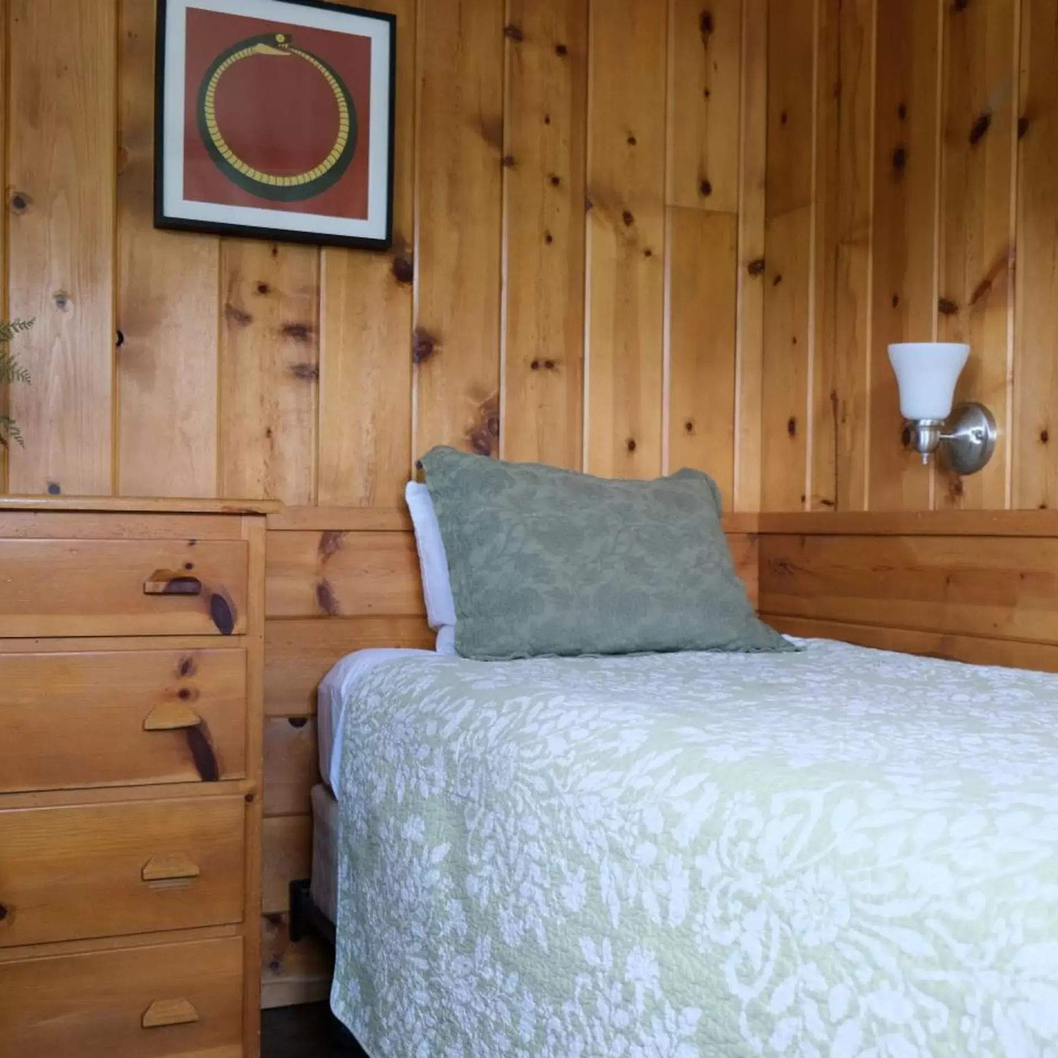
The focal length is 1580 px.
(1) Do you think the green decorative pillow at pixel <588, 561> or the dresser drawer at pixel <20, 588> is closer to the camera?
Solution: The dresser drawer
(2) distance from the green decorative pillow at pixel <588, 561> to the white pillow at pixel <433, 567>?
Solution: 0.30 m
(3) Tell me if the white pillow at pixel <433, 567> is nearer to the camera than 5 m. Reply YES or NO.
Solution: YES
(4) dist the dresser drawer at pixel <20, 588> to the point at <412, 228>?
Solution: 1.09 m
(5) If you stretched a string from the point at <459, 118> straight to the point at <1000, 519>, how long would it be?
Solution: 1.22 m
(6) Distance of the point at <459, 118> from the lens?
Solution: 2.93 m
